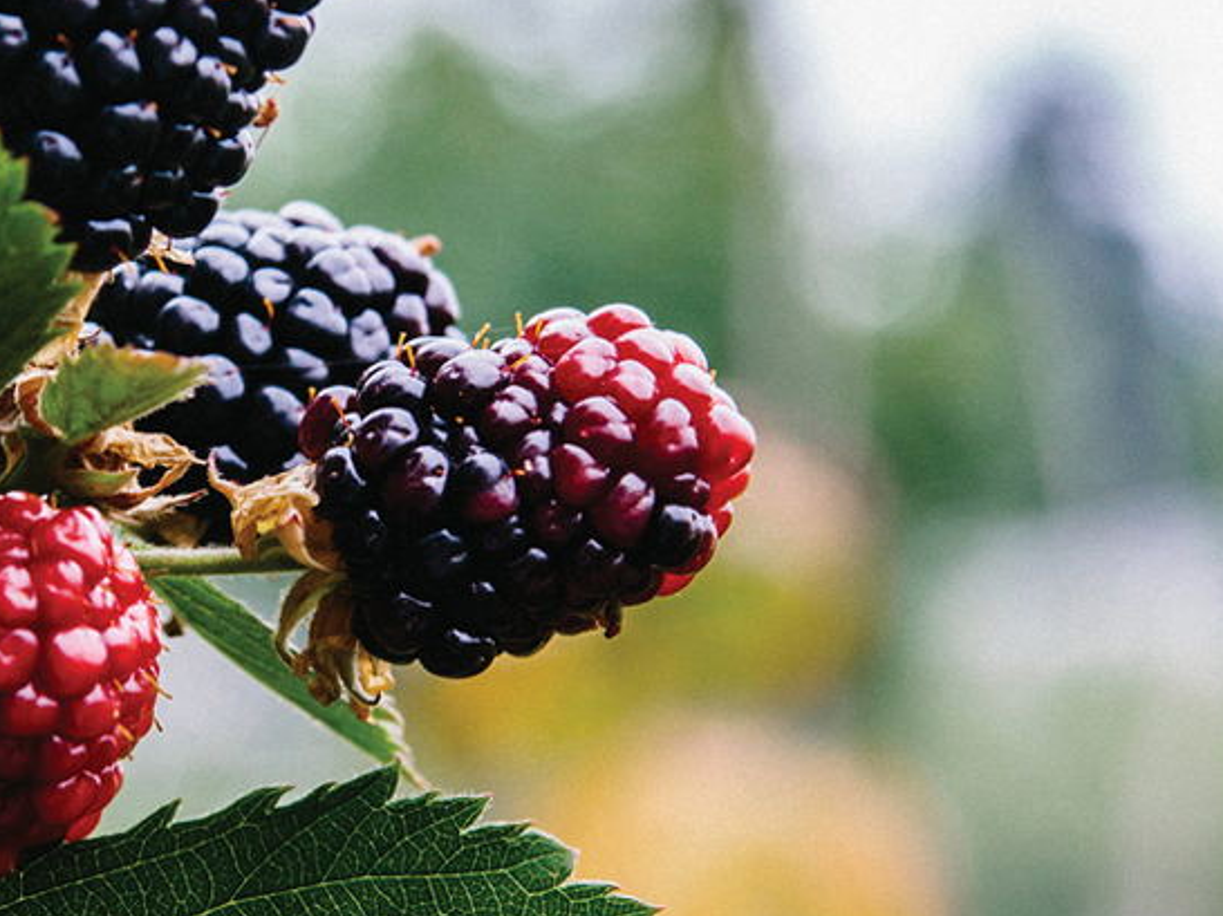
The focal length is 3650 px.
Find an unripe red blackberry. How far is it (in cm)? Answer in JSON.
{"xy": [525, 482], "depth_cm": 20.3}
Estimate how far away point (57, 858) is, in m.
0.202
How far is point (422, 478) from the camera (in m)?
0.203
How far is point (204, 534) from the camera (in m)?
0.217
